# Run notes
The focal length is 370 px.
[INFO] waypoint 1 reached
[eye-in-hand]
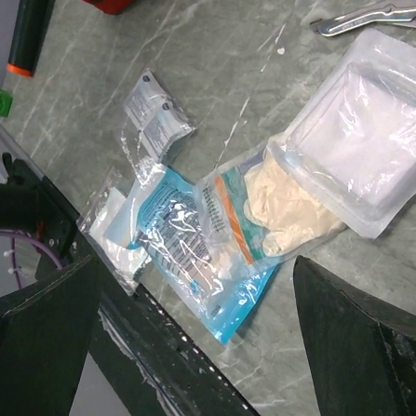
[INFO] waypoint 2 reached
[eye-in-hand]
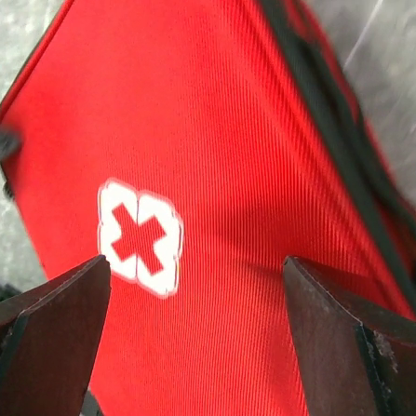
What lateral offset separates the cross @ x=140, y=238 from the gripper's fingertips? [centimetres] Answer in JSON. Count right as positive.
{"right_cm": -3.1}
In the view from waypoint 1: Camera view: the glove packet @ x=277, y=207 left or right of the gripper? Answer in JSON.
{"estimate": "right"}
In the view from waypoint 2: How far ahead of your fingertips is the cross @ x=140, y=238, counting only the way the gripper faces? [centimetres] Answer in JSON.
{"estimate_cm": 3.2}
